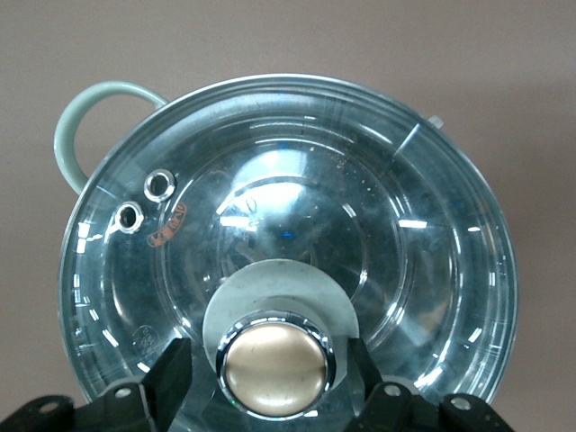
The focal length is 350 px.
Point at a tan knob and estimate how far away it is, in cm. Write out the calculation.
Pixel: (274, 364)
Edges: (240, 332), (311, 403)
Size in pixels = √((311 - 240)² + (403 - 332)²) = 100 px
Actual size ≈ 3.7 cm
Distance = focal length · actual size / size in pixels = 350 · 3.7 / 100 = 12.9 cm
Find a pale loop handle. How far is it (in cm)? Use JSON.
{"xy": [73, 126], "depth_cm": 19.1}
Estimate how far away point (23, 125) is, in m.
0.301
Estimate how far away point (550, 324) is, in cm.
33.6
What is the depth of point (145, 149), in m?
0.183
